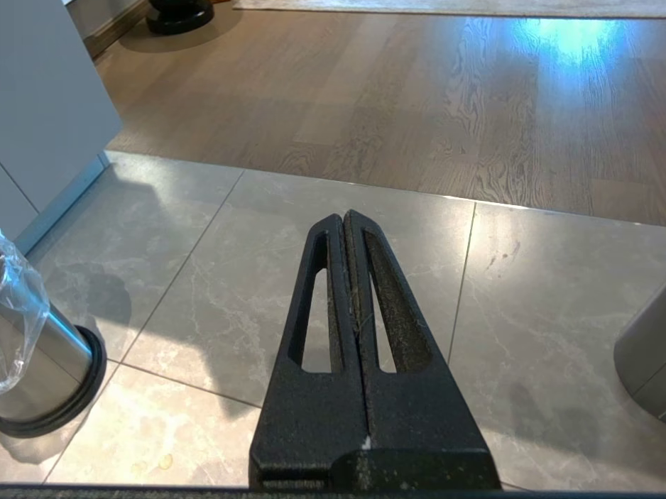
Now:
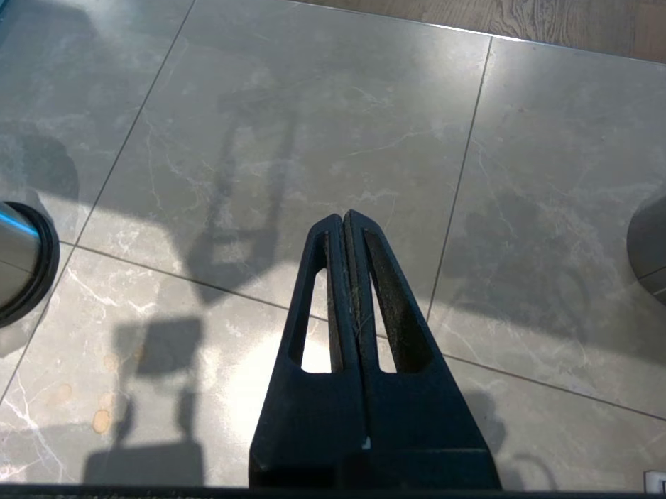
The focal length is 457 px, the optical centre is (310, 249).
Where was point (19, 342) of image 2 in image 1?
[55, 449]
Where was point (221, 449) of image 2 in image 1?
out of view
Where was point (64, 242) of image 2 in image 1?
[111, 359]
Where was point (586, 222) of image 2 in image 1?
[574, 345]
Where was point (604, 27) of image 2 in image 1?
[565, 194]
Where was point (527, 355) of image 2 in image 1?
[535, 469]
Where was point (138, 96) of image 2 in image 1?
[189, 245]
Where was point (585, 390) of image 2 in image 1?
out of view
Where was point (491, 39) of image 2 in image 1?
[475, 203]
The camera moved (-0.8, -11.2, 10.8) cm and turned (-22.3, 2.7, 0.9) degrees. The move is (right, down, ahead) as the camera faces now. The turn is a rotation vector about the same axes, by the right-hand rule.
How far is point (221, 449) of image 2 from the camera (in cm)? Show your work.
Same point in image 1: out of view, so can't triangulate
Depth by eye ≈ 65.2 cm
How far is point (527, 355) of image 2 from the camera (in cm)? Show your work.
Same point in image 1: (535, 469)
Lens distortion: small
Without the rotation = (535, 469) rotated by (22.3, -2.7, -0.9) degrees = (491, 271)
Parallax in y = 271 - 355 = -84 px
Pixels from centre = 271 - 249 = 22 px
Depth = (focal length × move down - pixels from centre × move ahead) / parallax = (457 × (-11.2) - 22 × 10.8) / (-84) = (-5118.4 - 237.6) / (-84) = -5356 / (-84) = 63.8 cm
